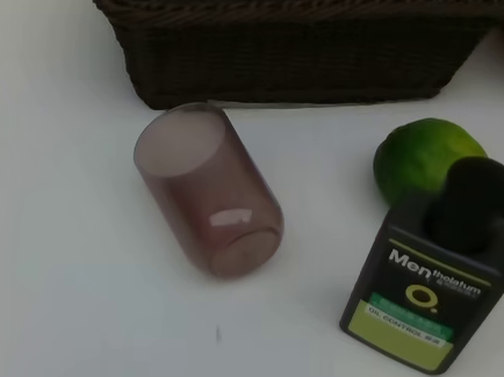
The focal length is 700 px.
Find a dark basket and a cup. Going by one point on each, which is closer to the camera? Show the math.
Dark basket: at (301, 37), depth ≈ 47.1 cm
Cup: at (208, 205), depth ≈ 40.5 cm
Comparison: 40.5 < 47.1
Closer: cup
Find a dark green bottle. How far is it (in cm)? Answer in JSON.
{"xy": [434, 282], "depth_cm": 34.1}
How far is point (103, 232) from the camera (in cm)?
46.4
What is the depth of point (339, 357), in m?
0.412
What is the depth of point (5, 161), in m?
0.499
